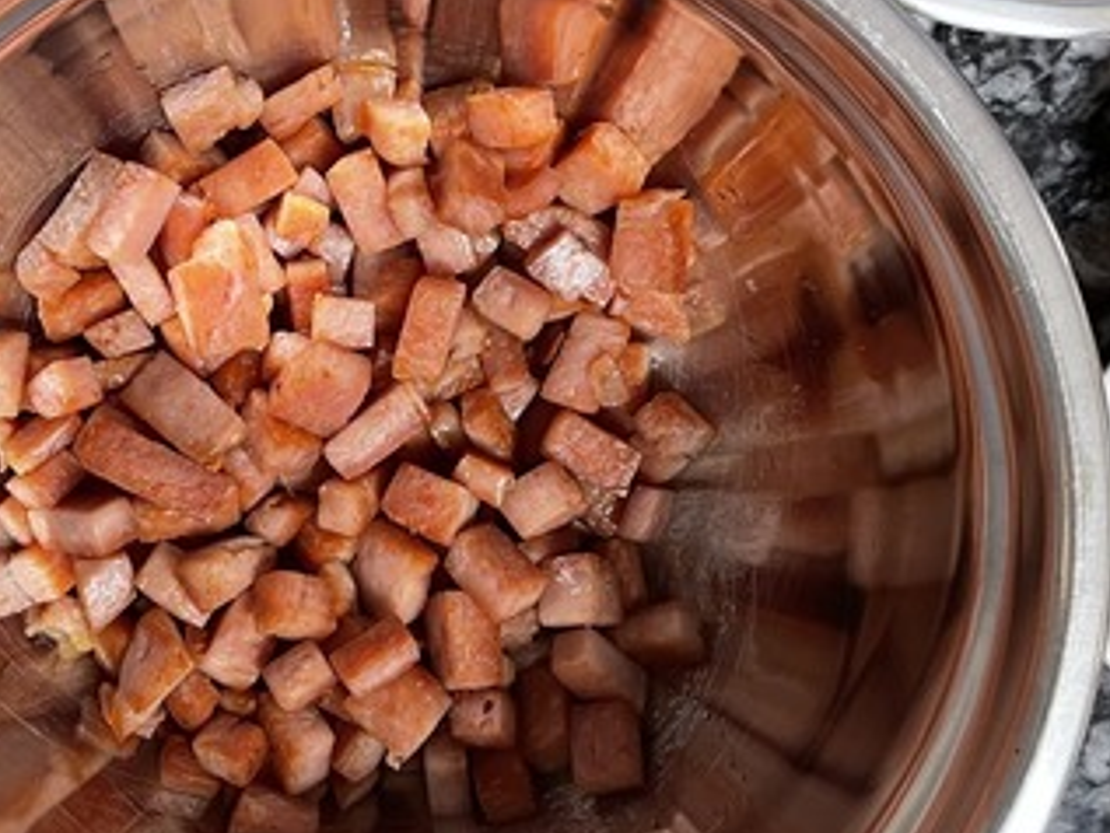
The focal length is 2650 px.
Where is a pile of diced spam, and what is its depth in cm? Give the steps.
Pixel: (348, 442)
Edges: (285, 85), (432, 806)
Size in pixels = √((432 - 285)² + (806 - 85)²) = 736 px
True size ≈ 12.1 cm
Depth = focal length · true size / size in pixels = 2650 · 12.1 / 736 = 43.6 cm
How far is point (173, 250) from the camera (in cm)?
43.4
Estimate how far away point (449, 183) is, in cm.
43.7
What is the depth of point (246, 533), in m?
0.443
